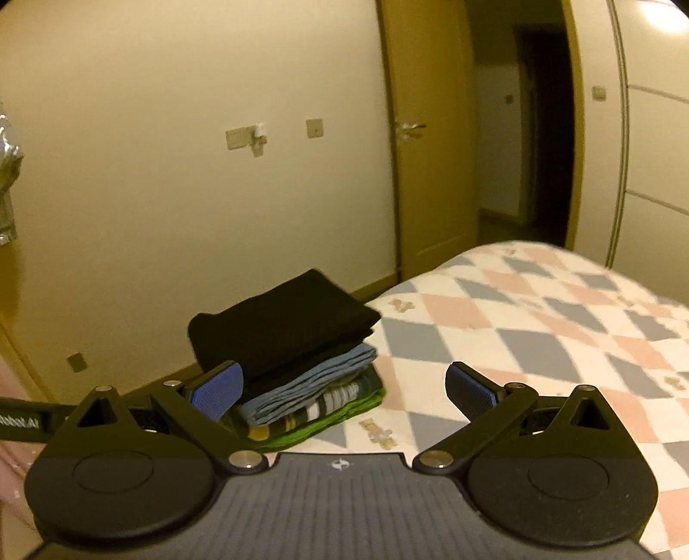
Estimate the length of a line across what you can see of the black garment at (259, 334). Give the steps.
True span ~ 29.2 cm
Edges: (196, 359), (354, 298)
Span in the image = sqrt((354 - 196)**2 + (359 - 298)**2) = 169 px
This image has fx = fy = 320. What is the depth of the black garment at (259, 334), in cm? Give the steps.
Depth = focal length * true span / span in the image = 320 * 29.2 / 169 = 55.3 cm
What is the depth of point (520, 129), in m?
2.52
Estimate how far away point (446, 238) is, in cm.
223.7
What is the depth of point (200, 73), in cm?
106.4
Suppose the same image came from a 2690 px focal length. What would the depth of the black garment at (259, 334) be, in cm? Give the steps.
Depth = focal length * true span / span in the image = 2690 * 29.2 / 169 = 464.8 cm
